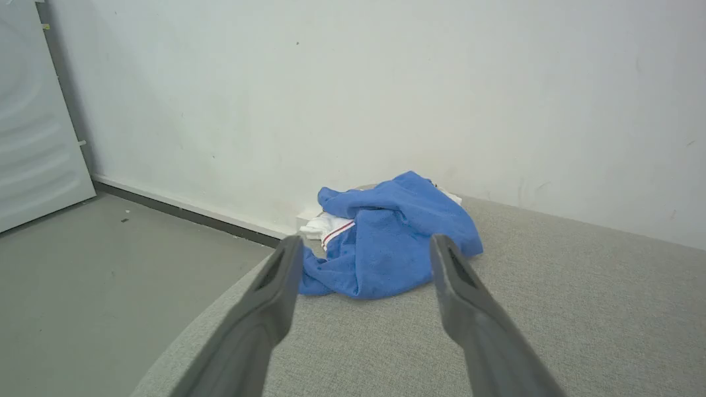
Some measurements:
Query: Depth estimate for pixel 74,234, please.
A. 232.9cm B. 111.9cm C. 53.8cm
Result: B
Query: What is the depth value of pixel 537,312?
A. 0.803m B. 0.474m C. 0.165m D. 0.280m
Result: D
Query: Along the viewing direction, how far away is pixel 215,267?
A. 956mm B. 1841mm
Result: A
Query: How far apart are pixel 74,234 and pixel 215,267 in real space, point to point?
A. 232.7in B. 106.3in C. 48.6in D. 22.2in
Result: D
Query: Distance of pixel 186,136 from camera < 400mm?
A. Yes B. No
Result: B
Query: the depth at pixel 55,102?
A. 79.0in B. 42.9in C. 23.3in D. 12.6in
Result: B
